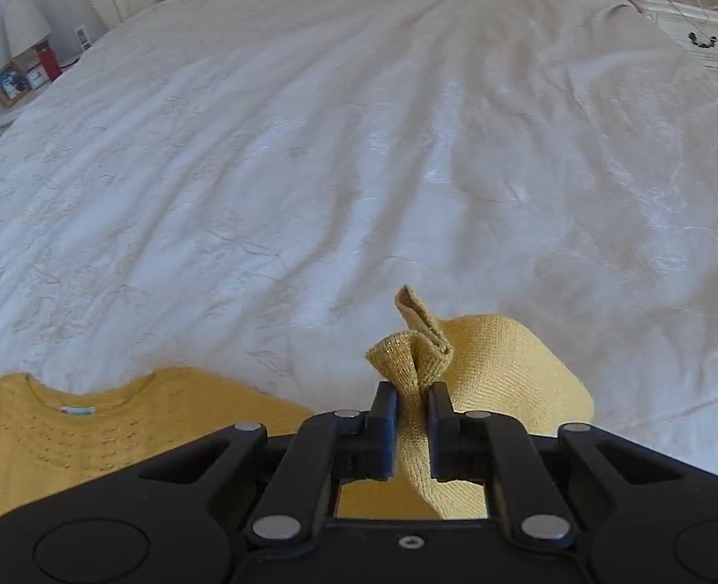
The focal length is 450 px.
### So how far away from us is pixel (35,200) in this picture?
657 mm

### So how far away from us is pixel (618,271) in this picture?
350 mm

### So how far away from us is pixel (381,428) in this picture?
100 mm

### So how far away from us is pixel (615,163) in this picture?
462 mm

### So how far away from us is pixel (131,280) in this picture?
485 mm

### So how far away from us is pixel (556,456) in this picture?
81 mm

